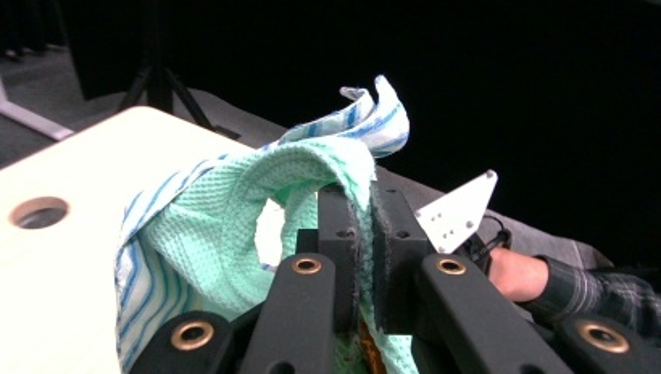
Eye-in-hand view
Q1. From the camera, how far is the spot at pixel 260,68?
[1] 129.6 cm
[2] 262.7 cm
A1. 1

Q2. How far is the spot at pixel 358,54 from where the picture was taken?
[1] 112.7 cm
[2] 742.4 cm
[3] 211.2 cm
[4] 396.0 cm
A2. 1

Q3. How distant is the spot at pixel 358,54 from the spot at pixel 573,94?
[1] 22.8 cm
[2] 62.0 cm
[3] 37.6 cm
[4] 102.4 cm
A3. 2

